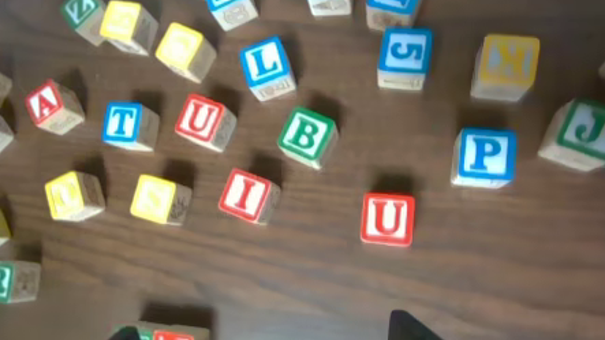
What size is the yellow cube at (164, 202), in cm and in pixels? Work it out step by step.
Actual span ~ 3.9 cm
Endpoints: (136, 193), (186, 210)
Span in the image = sqrt((186 - 136)**2 + (210 - 193)**2) = 53 px
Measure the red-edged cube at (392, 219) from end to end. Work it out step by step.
Actual span ~ 3.1 cm
Endpoints: (361, 217), (413, 221)
Span in the image = sqrt((413 - 361)**2 + (221 - 217)**2) = 52 px
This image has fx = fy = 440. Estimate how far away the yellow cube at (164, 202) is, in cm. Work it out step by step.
Distance = focal length * actual span / span in the image = 440 * 3.9 / 53 = 32.4 cm
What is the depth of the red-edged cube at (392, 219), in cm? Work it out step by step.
Distance = focal length * actual span / span in the image = 440 * 3.1 / 52 = 26.2 cm
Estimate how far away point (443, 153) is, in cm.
29.7
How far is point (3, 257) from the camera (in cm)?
38.7
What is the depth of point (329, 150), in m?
0.31
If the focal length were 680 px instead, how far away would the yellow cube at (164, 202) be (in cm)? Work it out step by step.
Distance = focal length * actual span / span in the image = 680 * 3.9 / 53 = 50.0 cm
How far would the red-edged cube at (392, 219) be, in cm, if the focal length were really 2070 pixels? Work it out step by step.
Distance = focal length * actual span / span in the image = 2070 * 3.1 / 52 = 123.4 cm
